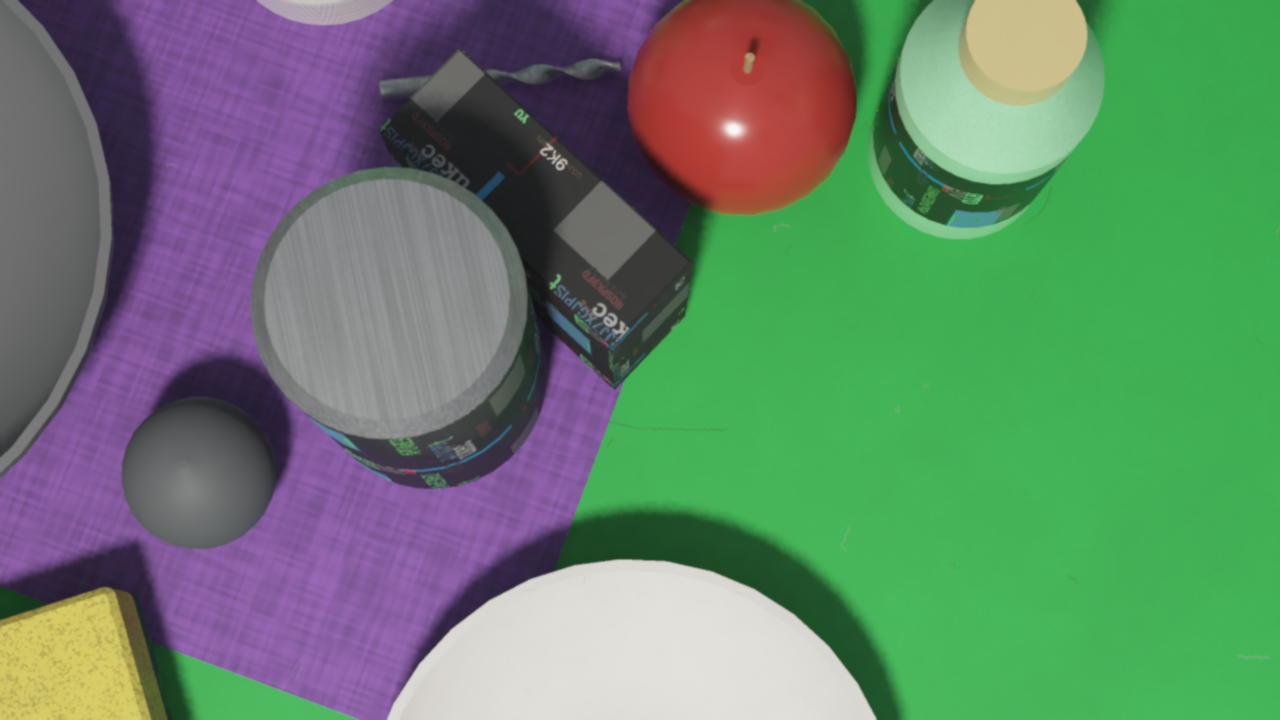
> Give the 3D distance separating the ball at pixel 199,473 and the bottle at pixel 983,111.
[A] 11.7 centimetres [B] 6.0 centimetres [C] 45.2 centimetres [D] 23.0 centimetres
D
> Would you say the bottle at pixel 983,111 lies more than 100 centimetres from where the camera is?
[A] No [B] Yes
A
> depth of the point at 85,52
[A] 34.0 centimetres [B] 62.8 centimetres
B
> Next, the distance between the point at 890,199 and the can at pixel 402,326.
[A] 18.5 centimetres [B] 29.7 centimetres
A
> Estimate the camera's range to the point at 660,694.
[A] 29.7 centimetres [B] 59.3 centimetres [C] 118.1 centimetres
B
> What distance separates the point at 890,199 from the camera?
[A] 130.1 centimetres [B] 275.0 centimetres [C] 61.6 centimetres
C
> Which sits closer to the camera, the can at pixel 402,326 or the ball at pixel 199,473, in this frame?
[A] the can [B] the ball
A
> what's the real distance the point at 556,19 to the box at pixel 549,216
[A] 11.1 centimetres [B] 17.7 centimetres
A
